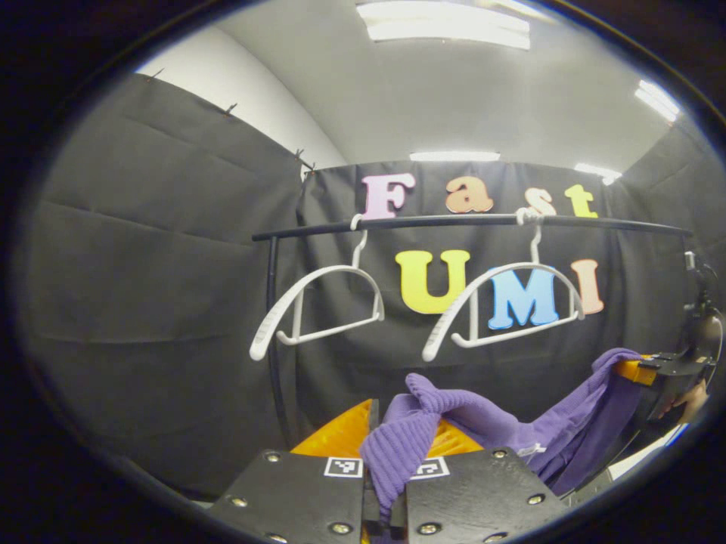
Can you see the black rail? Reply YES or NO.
YES
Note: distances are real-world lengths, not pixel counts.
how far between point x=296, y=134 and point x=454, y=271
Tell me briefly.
That's roughly 72 inches.
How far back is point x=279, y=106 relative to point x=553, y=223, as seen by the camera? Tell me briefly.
Roughly 47 inches farther from the camera.
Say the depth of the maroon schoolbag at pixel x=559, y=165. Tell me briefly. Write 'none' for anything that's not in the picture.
none
